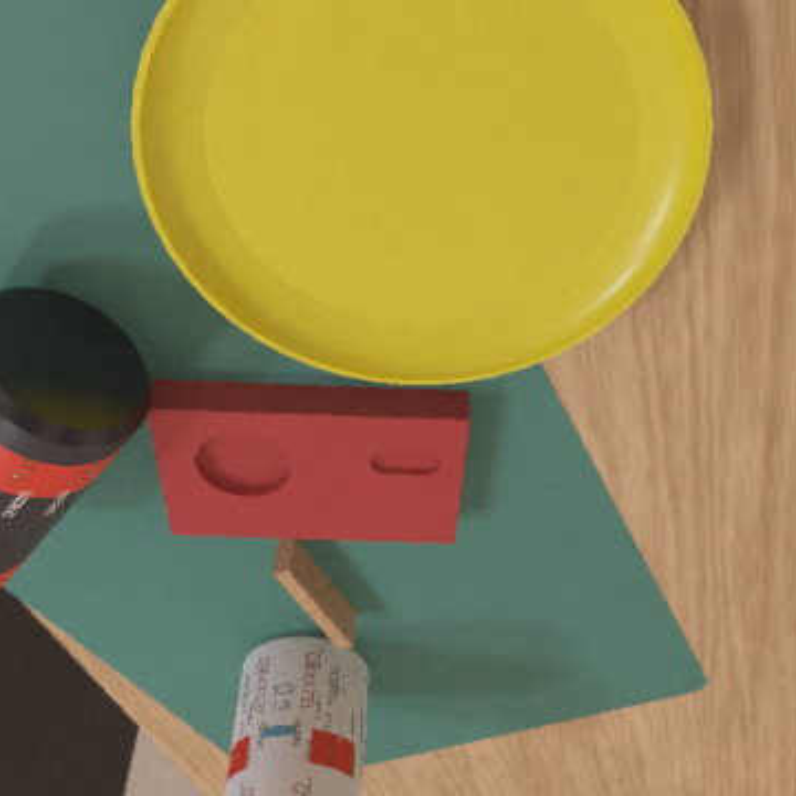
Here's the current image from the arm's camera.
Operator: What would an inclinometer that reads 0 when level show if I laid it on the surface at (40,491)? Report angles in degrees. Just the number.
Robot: 26
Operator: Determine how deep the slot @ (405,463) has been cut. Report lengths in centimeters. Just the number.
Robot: 0.3
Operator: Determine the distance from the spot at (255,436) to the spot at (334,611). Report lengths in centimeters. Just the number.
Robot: 11.9
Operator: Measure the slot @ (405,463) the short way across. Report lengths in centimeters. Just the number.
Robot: 1.4
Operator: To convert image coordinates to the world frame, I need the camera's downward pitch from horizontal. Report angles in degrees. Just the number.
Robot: 46
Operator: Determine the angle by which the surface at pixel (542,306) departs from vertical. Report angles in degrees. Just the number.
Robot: 70
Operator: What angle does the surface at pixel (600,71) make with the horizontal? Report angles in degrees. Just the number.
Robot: 0
